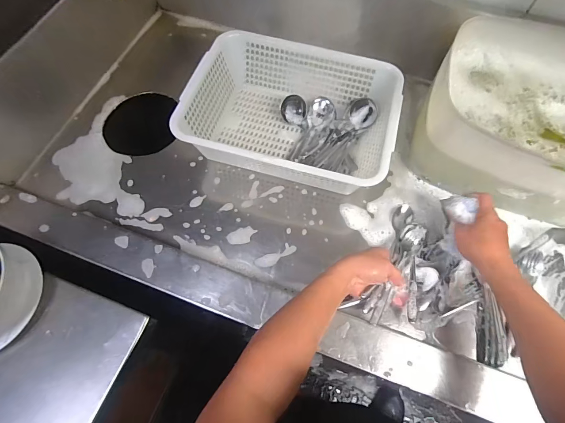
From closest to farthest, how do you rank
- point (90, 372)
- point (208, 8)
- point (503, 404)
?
1. point (90, 372)
2. point (503, 404)
3. point (208, 8)

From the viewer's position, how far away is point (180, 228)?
2.016 ft

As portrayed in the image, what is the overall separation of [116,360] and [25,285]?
0.651 ft

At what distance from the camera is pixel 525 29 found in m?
0.637

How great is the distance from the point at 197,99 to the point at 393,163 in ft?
1.355

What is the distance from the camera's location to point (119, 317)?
51.2 cm

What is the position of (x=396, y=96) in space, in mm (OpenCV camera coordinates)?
(217, -218, 611)

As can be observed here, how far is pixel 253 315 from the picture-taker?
527mm

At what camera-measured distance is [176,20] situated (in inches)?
33.48

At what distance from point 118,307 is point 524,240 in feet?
2.372

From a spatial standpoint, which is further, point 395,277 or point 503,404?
point 503,404

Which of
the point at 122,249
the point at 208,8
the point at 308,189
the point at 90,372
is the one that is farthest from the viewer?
the point at 208,8

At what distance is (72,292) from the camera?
0.530 meters

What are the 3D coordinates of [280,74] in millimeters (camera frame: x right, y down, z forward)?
(-4, -304, 716)

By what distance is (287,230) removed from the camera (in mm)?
605

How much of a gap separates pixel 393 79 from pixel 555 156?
1.029 feet

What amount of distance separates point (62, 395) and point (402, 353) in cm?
51.4

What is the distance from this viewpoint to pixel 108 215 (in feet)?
1.999

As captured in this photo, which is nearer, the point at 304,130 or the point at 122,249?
the point at 122,249

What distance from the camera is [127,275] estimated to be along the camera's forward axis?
1.777 ft

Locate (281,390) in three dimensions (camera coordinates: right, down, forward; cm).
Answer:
(-0.1, 19.9, 35.9)

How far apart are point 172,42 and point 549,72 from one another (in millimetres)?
846

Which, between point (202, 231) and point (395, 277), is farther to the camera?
point (202, 231)
